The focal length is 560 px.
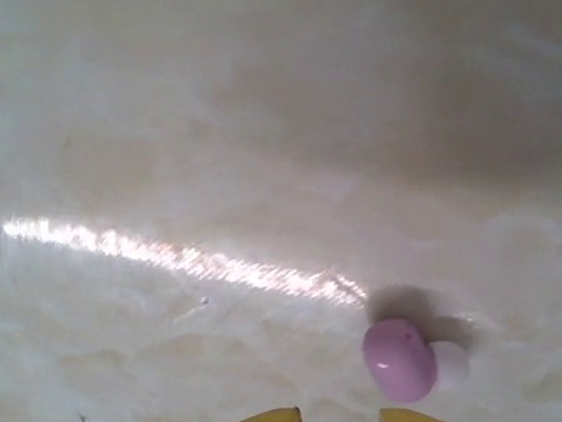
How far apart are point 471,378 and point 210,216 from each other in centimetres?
7.8

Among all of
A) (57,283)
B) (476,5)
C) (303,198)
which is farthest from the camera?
(57,283)

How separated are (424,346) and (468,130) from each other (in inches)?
2.01

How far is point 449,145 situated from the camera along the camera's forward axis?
0.381ft

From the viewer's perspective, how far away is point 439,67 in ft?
0.361

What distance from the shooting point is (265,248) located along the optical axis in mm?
134

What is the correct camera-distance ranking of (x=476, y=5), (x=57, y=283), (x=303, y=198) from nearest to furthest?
(x=476, y=5), (x=303, y=198), (x=57, y=283)

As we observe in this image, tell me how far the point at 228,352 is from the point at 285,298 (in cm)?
2.4

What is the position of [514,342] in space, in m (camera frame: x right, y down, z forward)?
(0.058, 0.033, 0.134)

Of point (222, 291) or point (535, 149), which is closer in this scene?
point (535, 149)

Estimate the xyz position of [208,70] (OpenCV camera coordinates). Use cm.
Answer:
(-1.5, -2.9, 11.8)

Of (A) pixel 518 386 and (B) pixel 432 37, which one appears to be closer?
(B) pixel 432 37

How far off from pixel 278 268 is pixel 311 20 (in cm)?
5.7

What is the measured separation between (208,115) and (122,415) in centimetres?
9.4

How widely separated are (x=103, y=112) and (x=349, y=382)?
3.53 inches

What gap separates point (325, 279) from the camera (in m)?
0.135

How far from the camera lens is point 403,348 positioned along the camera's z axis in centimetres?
12.6

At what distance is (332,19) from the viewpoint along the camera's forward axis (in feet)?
0.361

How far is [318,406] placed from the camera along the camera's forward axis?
0.152 metres

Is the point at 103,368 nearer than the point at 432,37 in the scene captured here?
No

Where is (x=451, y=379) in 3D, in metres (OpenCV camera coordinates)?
(0.043, 0.043, 0.137)

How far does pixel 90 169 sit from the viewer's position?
0.435ft

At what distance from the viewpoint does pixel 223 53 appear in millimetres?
116
